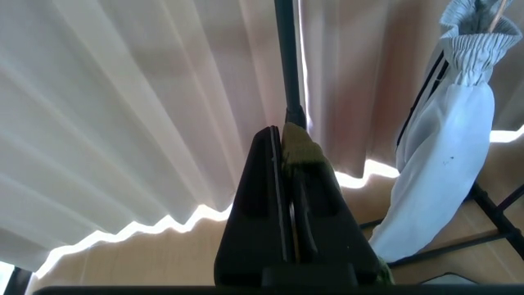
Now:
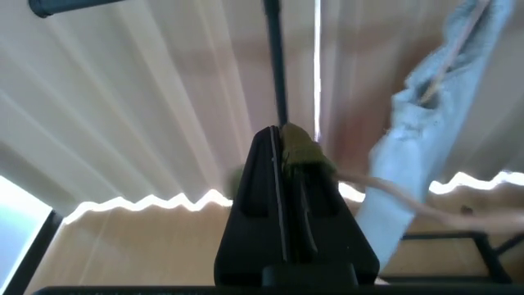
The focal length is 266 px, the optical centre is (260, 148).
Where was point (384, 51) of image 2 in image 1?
[370, 18]
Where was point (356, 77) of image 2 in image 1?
[343, 52]
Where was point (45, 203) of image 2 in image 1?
[6, 262]
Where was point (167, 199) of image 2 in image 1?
[152, 224]
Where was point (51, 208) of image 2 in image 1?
[13, 266]
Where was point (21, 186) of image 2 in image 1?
out of view
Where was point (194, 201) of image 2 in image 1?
[183, 222]
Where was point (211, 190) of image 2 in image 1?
[201, 206]
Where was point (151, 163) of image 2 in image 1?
[128, 188]
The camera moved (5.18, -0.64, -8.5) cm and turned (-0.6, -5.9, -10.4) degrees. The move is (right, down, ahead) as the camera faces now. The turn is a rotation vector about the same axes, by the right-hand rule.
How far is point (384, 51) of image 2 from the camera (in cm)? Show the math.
Same point in image 1: (370, 18)
Lens distortion: small
Corrected for the turn = (370, 18) rotated by (0.6, 5.9, 10.4) degrees = (428, 33)
Shift in x = 428 - 384 = 44 px
Pixels from centre = 428 - 260 = 168 px
Depth = (focal length * move right - pixels from centre * move ahead) / shift = (266 * 5.18 - 168 * (-8.5)) / 44 = (1377.88 - (-1428)) / 44 = 2805.88 / 44 = 63.8 cm
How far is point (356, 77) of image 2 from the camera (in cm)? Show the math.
Same point in image 1: (343, 52)
Lens distortion: small
Corrected for the turn = (343, 52) rotated by (0.6, 5.9, 10.4) degrees = (392, 65)
Shift in x = 392 - 356 = 36 px
Pixels from centre = 392 - 260 = 132 px
Depth = (focal length * move right - pixels from centre * move ahead) / shift = (266 * 5.18 - 132 * (-8.5)) / 36 = (1377.88 - (-1122)) / 36 = 2499.88 / 36 = 69.4 cm
